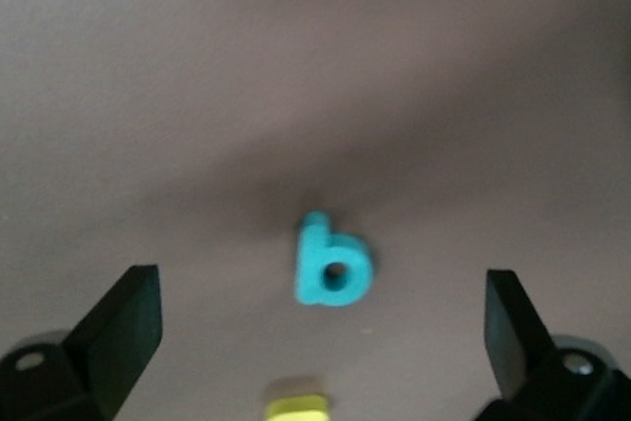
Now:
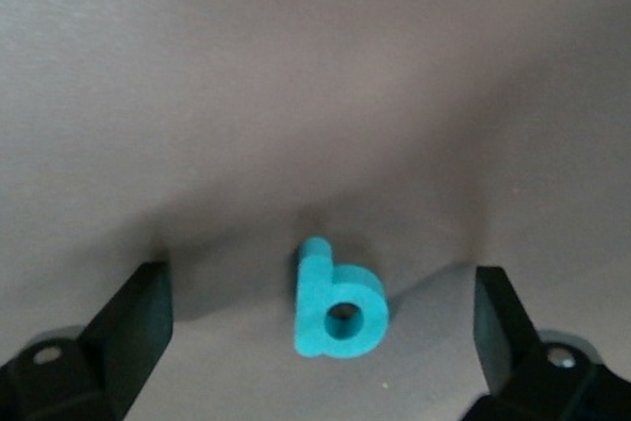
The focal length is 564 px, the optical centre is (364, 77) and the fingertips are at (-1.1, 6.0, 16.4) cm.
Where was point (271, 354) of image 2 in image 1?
[276, 299]
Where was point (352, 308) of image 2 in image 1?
[343, 267]
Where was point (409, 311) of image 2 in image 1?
[389, 271]
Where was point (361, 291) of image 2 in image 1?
[352, 254]
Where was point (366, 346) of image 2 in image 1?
[353, 297]
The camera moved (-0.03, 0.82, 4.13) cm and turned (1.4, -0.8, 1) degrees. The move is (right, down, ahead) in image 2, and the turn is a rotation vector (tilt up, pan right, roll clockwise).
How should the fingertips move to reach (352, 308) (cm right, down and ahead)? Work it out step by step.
Same point in image 1: (343, 267)
Lens distortion: small
Corrected for the turn = (343, 267) rotated by (-1.4, 0.8, -1) degrees = (354, 283)
Shift in y = 283 - 308 = -25 px
Pixels from centre = 283 - 77 = 206 px
Depth = (focal length * move down - pixels from centre * move ahead) / shift = (564 * 0.82 - 206 * 4.13) / (-25) = (462.48 - 850.78) / (-25) = -388.3 / (-25) = 15.5 cm
Right of the camera = (x - centre x) * depth / focal length = (352 - 364) * 15.5 / 564 = -0.3 cm
Down from the camera = (y - centre y) * depth / focal length = (308 - 77) * 15.5 / 564 = 6.3 cm
From the fingertips = (right, down, depth) - fingertips = (-0.3, 6.3, 15.5) - (-1.1, 6.0, 16.4) = (0.8, 0.3, -0.9) cm
Between the fingers? yes
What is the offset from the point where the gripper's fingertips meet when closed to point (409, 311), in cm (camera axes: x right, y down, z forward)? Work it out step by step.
Same point in image 1: (389, 271)
Lens distortion: small
Corrected for the turn = (389, 271) rotated by (-1.4, 0.8, -1) degrees = (401, 286)
Shift in y = 286 - 311 = -25 px
Pixels from centre = 286 - 77 = 209 px
Depth = (focal length * move down - pixels from centre * move ahead) / shift = (564 * 0.82 - 209 * 4.13) / (-25) = (462.48 - 863.17) / (-25) = -400.69 / (-25) = 16.0 cm
Right of the camera = (x - centre x) * depth / focal length = (409 - 364) * 16.0 / 564 = 1.3 cm
Down from the camera = (y - centre y) * depth / focal length = (311 - 77) * 16.0 / 564 = 6.6 cm
From the fingertips = (right, down, depth) - fingertips = (1.3, 6.6, 16.0) - (-1.1, 6.0, 16.4) = (2.4, 0.6, -0.4) cm
Between the fingers? maybe
